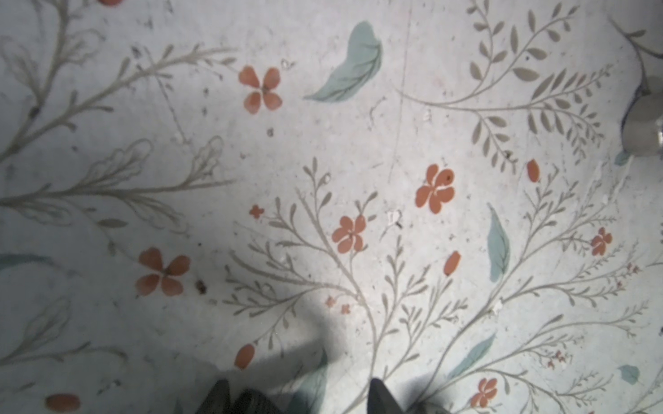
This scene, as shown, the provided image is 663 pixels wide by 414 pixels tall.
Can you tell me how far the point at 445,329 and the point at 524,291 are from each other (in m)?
0.04

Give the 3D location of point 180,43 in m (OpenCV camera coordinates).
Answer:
(-0.038, -0.038, 0.074)

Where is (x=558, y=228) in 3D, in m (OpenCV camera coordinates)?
(0.099, 0.010, 0.145)

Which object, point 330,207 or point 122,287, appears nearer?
point 122,287

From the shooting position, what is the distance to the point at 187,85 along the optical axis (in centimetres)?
7.5

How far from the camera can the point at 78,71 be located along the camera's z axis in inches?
2.57

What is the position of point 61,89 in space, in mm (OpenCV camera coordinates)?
(-62, -25, 64)

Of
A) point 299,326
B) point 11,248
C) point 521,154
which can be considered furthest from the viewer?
point 521,154

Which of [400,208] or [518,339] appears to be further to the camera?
[518,339]

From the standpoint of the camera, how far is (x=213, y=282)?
3.33 inches

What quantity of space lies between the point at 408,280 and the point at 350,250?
2.8cm

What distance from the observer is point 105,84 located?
0.07m

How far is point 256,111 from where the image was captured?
0.274ft

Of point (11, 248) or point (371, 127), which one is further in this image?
point (371, 127)

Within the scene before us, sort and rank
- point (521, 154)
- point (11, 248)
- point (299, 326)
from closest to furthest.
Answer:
point (11, 248), point (299, 326), point (521, 154)

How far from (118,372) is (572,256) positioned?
0.19m

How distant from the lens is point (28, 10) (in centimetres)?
6.0

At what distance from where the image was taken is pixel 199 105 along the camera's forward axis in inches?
3.04

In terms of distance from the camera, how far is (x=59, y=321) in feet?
0.23

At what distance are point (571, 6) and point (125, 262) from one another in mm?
173

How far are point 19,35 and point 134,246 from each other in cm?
5.0

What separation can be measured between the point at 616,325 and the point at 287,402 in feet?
0.61

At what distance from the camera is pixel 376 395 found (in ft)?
0.28
